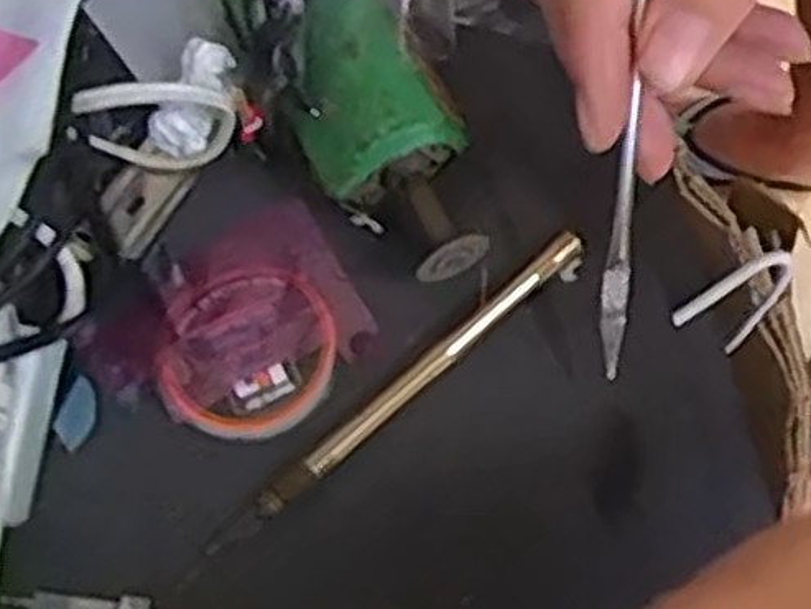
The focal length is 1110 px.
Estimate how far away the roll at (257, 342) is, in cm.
30.7
